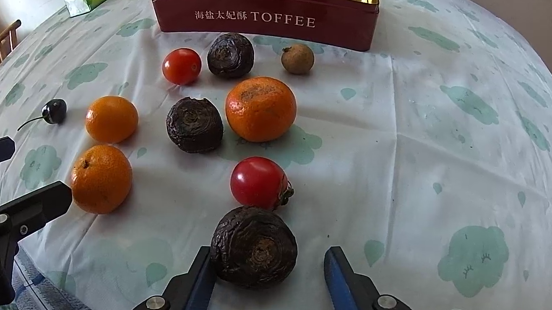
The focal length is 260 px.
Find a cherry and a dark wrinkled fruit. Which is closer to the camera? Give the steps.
Cherry: at (54, 111), depth: about 17.0 cm
Dark wrinkled fruit: at (255, 252), depth: about 10.3 cm
Compare the depths: 10.3 < 17.0
Answer: dark wrinkled fruit
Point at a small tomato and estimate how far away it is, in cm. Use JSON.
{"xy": [181, 66], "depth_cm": 17.2}
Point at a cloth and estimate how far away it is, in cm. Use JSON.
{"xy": [439, 154], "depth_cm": 15.4}
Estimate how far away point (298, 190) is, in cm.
14.4
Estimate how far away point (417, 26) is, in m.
0.250
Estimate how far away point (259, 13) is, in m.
0.203
